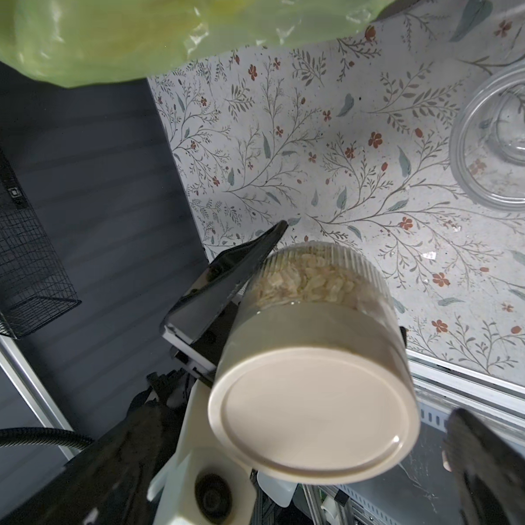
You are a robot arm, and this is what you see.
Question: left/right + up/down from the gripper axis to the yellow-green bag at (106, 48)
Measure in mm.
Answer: 66 mm to the left and 102 mm up, roughly.

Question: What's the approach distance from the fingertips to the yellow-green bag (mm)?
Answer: That'd be 51 mm.

